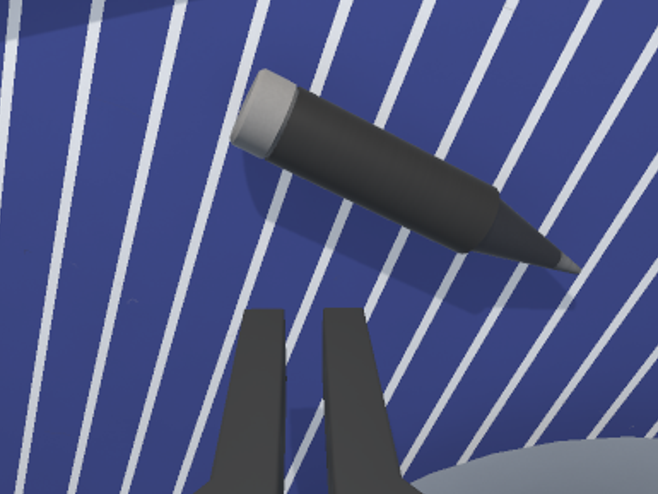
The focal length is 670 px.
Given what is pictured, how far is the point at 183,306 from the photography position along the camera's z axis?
7.40 inches

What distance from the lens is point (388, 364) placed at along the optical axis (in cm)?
20.0

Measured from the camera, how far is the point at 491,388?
0.205 meters

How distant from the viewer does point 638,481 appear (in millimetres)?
209

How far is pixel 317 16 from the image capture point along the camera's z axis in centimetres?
15.3

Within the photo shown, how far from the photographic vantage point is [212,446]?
0.702 feet

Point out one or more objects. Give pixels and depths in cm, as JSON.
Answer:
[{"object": "marker", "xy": [385, 175], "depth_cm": 15.2}]

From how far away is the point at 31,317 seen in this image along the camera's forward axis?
0.188m

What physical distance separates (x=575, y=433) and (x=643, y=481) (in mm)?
24

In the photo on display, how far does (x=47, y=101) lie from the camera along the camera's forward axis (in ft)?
0.524

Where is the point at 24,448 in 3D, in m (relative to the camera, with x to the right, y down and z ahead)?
(-0.100, 0.066, 0.212)

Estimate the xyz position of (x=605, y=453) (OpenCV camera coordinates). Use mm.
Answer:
(83, 62, 201)
